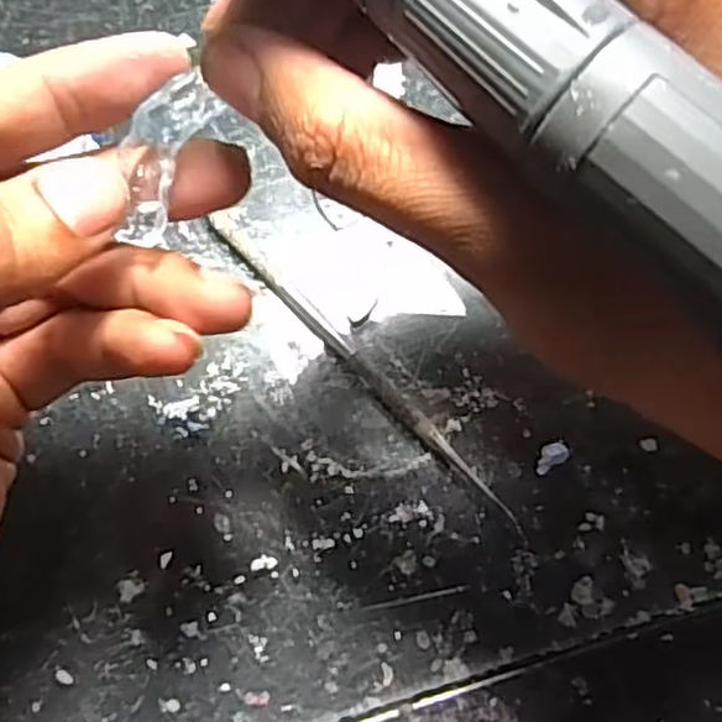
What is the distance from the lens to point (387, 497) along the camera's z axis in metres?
0.24

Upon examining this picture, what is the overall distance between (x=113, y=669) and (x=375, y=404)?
0.347ft

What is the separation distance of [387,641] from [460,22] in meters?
0.17

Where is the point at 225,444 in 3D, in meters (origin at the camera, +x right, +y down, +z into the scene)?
(-0.041, 0.026, 0.248)

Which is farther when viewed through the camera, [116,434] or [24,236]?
[116,434]

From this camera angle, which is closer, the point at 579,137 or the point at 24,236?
the point at 579,137

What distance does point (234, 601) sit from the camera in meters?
0.23

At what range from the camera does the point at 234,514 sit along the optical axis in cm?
24.1

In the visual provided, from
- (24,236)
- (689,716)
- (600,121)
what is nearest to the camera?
(600,121)

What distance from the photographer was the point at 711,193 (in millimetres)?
109

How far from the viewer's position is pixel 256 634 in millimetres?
230

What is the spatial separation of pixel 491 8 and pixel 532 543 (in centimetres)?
16.3

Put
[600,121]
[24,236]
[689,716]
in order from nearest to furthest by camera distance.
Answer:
1. [600,121]
2. [24,236]
3. [689,716]

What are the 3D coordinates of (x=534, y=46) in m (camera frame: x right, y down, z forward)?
(0.024, -0.044, 0.115)

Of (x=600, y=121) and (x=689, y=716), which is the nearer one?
(x=600, y=121)

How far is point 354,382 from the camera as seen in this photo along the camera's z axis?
0.25 m

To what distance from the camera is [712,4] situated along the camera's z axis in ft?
0.40

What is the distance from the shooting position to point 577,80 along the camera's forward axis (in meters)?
0.11

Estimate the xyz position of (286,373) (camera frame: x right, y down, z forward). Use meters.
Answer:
(-0.023, 0.005, 0.255)

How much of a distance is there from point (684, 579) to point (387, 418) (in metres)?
0.10

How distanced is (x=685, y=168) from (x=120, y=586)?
19.1cm

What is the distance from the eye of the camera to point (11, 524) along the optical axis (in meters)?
0.24

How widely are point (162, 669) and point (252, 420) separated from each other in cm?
7.5
